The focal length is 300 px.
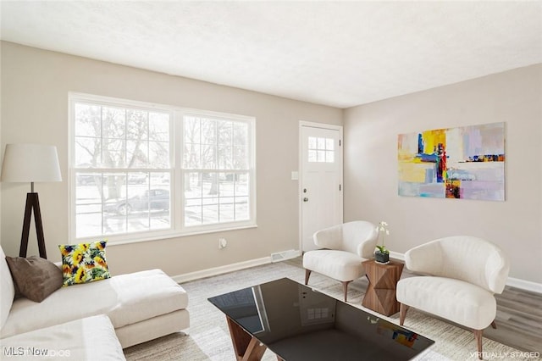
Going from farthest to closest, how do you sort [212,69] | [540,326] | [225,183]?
[225,183], [212,69], [540,326]

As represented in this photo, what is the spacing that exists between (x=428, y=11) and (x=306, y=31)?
0.91 meters

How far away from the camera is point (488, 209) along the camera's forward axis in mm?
3713

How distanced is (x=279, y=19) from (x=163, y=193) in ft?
7.66

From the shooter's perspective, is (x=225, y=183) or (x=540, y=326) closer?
(x=540, y=326)

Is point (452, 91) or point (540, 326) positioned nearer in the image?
point (540, 326)

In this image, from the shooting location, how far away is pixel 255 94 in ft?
14.3

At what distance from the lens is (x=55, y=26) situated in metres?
2.46

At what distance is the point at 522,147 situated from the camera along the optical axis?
3.44 meters

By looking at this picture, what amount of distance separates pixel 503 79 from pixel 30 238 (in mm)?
5325

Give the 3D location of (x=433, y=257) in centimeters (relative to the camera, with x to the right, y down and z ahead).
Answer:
(147, 70, 274)

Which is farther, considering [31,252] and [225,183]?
[225,183]

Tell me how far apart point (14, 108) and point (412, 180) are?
4.76 meters

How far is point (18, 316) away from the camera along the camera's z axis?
190cm

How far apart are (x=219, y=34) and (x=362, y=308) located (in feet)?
9.30

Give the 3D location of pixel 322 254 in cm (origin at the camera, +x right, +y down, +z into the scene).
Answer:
(57, 82, 334)

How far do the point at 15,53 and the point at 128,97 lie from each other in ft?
3.21

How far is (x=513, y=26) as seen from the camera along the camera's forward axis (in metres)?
2.46

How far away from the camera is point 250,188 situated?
436cm

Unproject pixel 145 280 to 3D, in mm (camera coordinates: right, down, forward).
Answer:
(-1053, 833, 2529)

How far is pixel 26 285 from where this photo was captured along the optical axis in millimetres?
2109

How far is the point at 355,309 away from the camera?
204cm

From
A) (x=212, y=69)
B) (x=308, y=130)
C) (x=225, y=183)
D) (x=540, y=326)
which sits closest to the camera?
(x=540, y=326)
